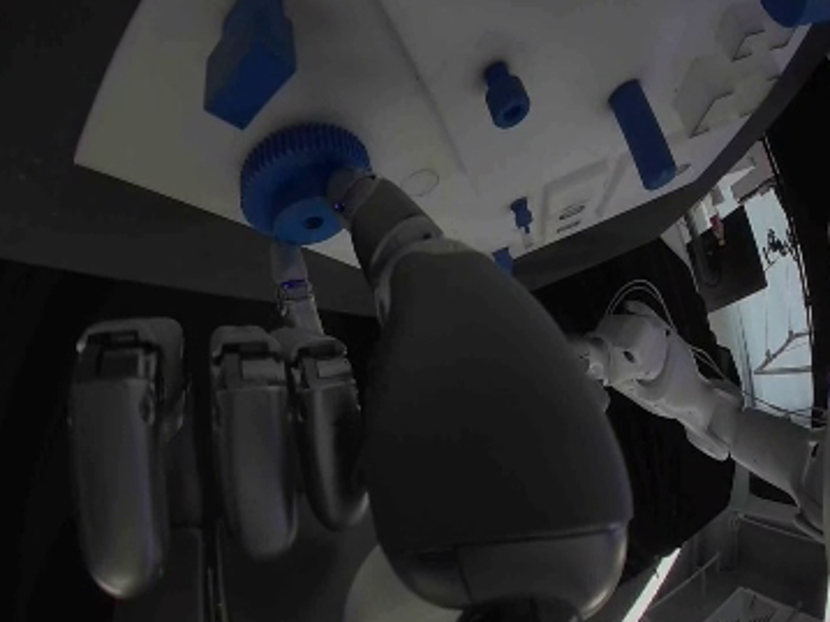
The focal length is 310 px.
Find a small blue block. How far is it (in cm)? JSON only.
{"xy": [255, 54], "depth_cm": 5.5}
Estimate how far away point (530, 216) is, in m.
0.217
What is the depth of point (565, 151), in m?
0.141
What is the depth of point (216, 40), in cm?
7.3
